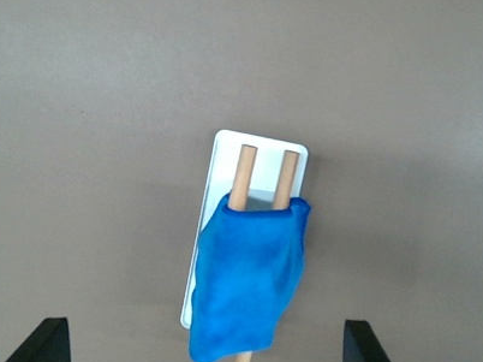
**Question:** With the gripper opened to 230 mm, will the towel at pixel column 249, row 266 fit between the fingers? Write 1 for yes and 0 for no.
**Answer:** 1

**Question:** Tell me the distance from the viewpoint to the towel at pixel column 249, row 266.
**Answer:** I'd estimate 438 mm.

